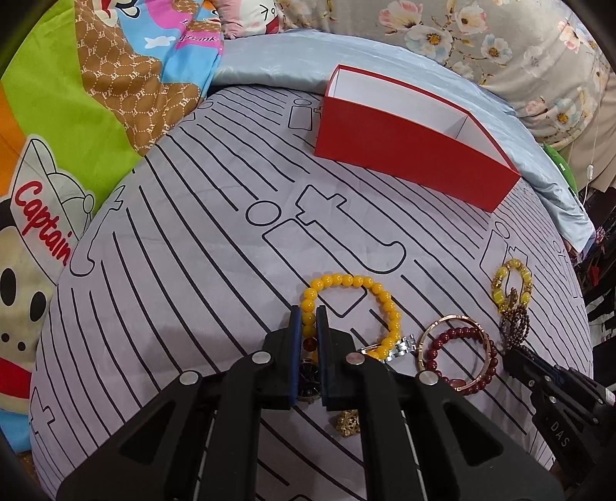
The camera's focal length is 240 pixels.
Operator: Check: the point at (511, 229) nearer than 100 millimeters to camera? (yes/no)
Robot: No
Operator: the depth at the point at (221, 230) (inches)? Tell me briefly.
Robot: From the lens, the point at (221, 230) is about 6.3 inches away.
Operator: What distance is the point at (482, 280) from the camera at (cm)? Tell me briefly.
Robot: The distance from the camera to the point at (482, 280) is 16.8 centimeters.
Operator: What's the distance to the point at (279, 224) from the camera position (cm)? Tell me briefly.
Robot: The point at (279, 224) lies at roughly 16.9 centimeters from the camera.
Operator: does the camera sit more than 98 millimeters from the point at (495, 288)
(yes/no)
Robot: Yes
